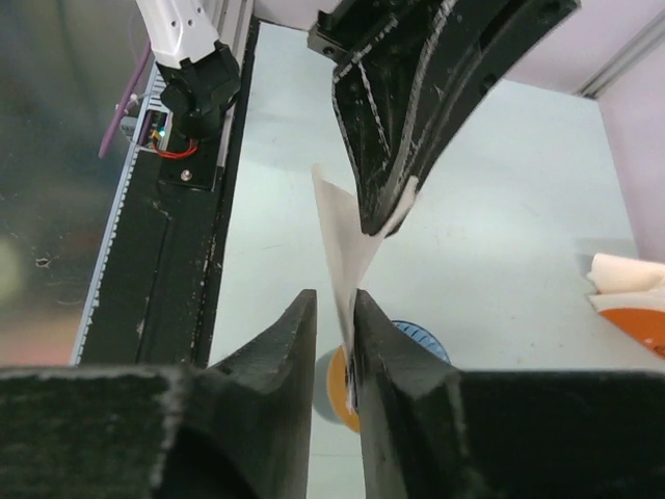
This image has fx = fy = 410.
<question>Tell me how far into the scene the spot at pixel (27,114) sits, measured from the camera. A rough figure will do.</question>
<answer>55 centimetres.</answer>
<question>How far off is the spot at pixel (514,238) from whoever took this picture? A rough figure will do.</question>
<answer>66 centimetres.</answer>
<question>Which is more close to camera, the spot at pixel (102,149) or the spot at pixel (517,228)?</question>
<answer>The spot at pixel (102,149).</answer>
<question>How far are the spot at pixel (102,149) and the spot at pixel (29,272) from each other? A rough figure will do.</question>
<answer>17 centimetres.</answer>
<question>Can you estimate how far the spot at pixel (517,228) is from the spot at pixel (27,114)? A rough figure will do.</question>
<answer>75 centimetres.</answer>
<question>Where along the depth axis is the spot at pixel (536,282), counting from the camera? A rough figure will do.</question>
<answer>64 centimetres.</answer>
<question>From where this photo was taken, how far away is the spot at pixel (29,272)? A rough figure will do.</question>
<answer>47 centimetres.</answer>
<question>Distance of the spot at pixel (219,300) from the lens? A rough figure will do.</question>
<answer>52 centimetres.</answer>
